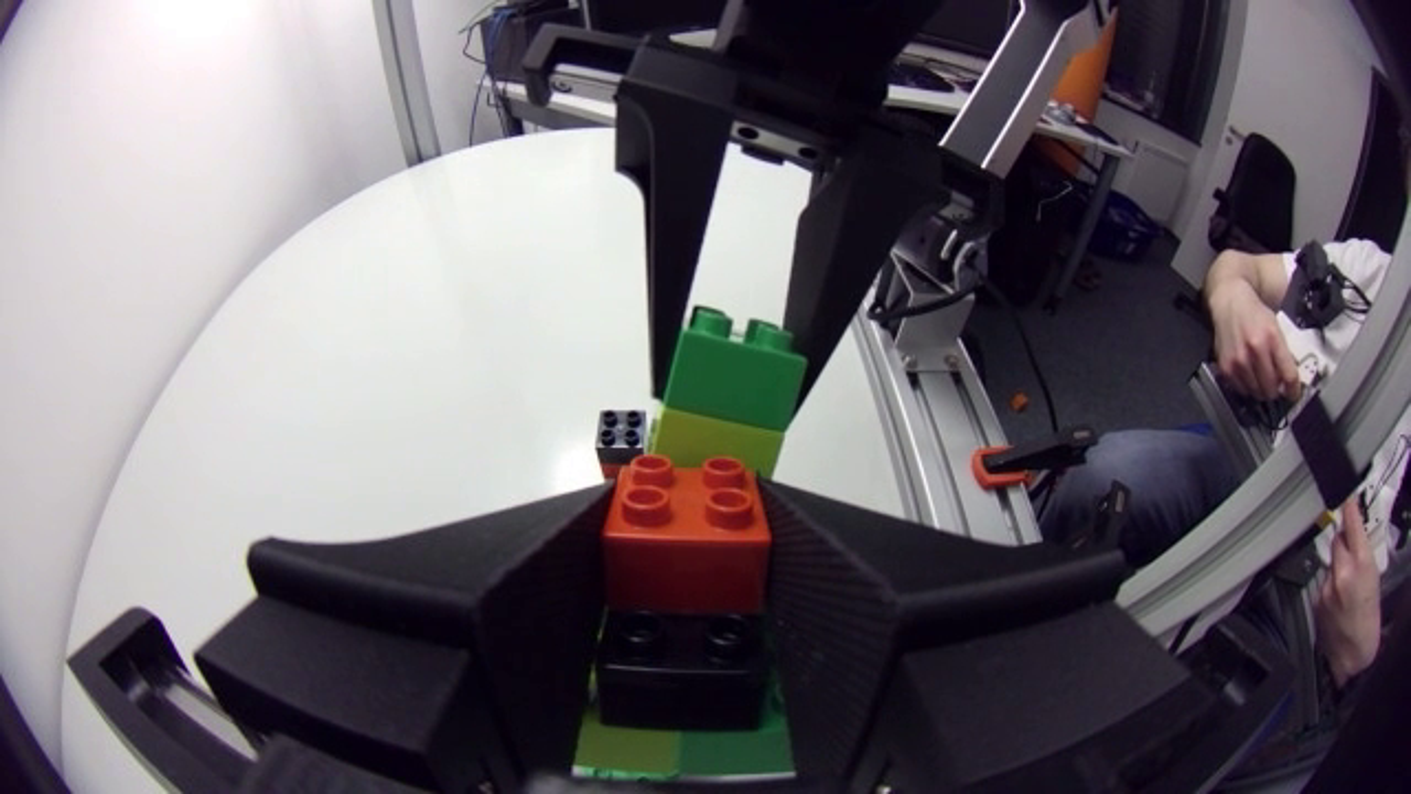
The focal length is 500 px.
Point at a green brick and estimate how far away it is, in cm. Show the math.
Location: (737, 376)
Edge pixels: (675, 353), (799, 384)
Apparent span = √((799 - 675)² + (384 - 353)²) = 128 px
Real span ≈ 3.0 cm
Depth = focal length · real span / apparent span = 500 · 3.0 / 128 = 11.7 cm
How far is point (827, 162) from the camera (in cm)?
14.4
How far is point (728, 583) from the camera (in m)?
0.087
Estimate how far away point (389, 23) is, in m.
0.604
